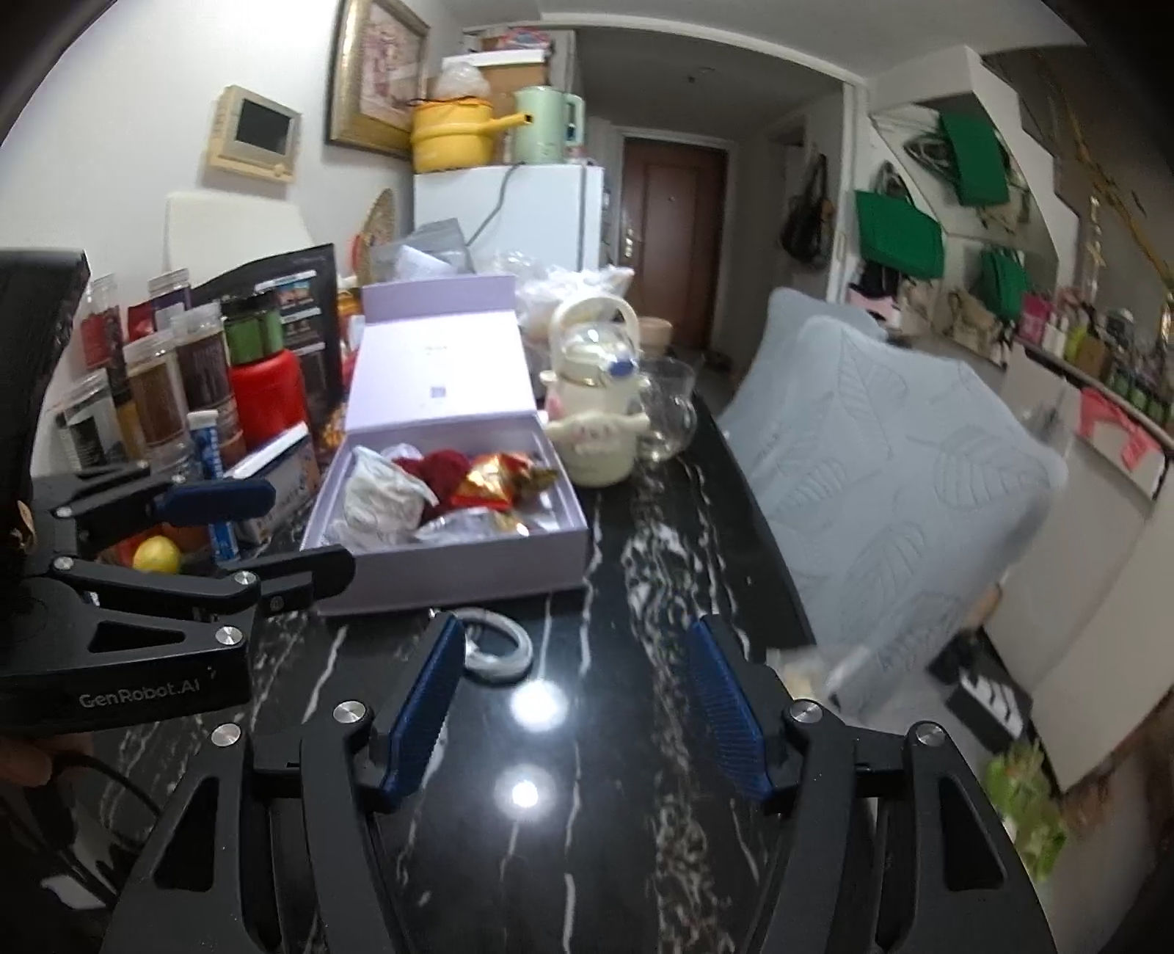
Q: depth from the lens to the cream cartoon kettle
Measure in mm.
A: 417 mm.
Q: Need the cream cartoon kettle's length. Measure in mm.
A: 195 mm.
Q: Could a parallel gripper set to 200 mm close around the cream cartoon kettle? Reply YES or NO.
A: YES.
